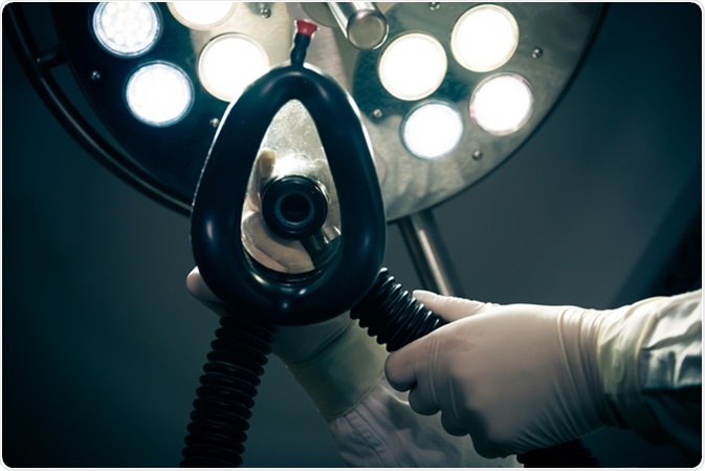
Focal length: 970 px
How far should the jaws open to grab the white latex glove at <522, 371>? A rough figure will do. 9cm.
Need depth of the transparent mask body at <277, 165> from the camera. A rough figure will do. 57cm.
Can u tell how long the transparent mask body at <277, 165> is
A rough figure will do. 10cm.
